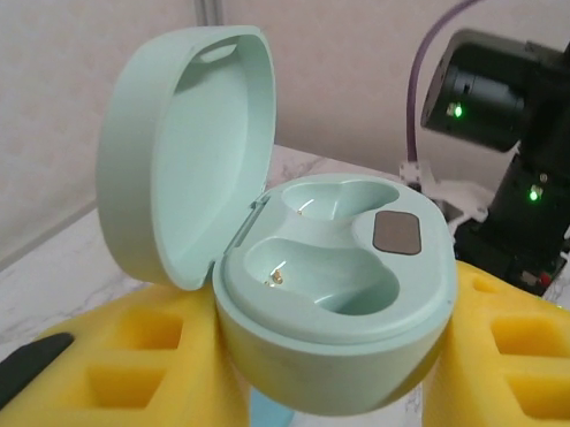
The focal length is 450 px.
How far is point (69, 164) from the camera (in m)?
0.628
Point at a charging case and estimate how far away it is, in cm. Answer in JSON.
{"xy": [329, 268], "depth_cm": 7.5}
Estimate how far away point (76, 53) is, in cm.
59.4
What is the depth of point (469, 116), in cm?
27.9
